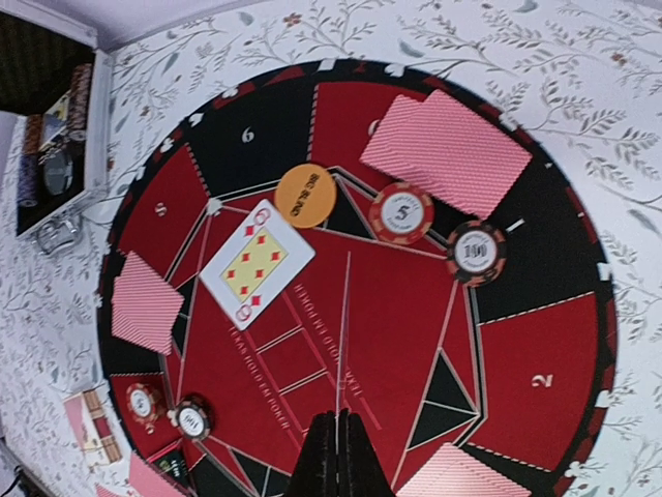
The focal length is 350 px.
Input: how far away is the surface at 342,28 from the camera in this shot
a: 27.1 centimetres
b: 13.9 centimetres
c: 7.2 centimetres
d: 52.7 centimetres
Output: a
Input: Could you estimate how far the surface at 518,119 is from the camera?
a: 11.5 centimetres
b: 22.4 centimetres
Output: b
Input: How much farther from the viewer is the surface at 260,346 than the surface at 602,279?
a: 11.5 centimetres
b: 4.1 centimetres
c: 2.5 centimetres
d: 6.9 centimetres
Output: d
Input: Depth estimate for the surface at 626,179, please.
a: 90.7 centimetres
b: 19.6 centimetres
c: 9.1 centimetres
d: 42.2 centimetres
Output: b
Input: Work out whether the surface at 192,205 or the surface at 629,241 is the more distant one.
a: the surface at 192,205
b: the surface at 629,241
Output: a
